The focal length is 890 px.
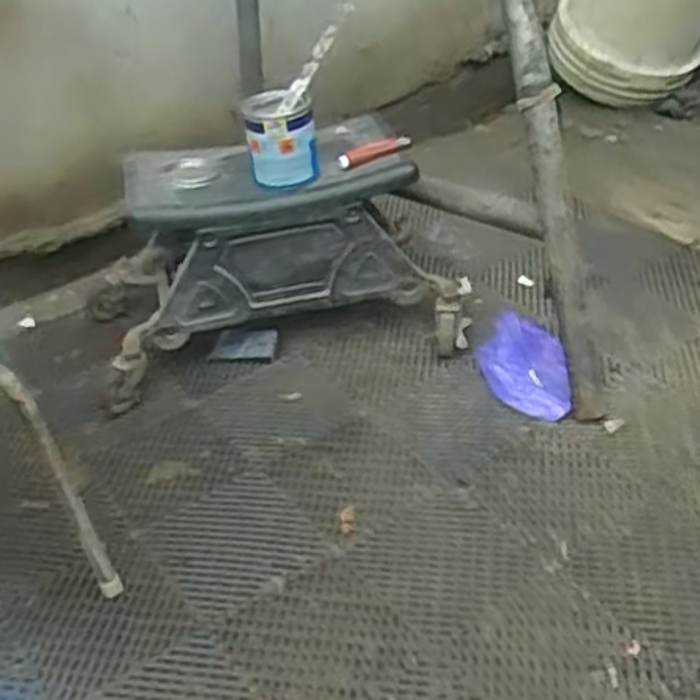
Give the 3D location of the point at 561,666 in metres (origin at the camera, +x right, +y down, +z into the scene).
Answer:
(0.249, 0.372, 1.051)

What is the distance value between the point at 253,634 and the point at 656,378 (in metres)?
0.757

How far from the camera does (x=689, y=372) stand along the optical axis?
1.441 meters

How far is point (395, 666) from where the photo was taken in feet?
3.548

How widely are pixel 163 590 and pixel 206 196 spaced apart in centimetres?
58.4

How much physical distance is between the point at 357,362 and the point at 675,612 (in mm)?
645

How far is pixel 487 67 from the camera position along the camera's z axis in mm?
2449

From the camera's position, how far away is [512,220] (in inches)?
52.66

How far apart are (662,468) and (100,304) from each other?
1.000m

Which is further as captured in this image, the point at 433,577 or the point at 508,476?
the point at 508,476

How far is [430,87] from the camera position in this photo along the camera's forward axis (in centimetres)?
234.3

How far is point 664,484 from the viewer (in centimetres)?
125.6

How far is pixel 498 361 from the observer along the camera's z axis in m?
1.436

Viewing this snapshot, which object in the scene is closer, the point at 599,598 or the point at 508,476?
the point at 599,598

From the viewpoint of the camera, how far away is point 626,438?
1.331 metres

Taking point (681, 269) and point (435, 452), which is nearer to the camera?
point (435, 452)

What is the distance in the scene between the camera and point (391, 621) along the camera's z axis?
1.110 meters

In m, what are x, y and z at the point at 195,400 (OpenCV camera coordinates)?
(-0.257, 0.084, 1.467)

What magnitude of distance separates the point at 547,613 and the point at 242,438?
1.758ft

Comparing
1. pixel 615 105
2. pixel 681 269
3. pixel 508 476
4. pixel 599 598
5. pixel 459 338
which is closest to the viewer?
pixel 599 598

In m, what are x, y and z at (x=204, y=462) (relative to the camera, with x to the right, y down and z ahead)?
(-0.221, 0.170, 1.344)

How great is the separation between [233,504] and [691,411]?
27.85 inches

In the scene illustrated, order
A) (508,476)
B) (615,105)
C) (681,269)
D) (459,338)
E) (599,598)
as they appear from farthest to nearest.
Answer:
(615,105), (681,269), (459,338), (508,476), (599,598)
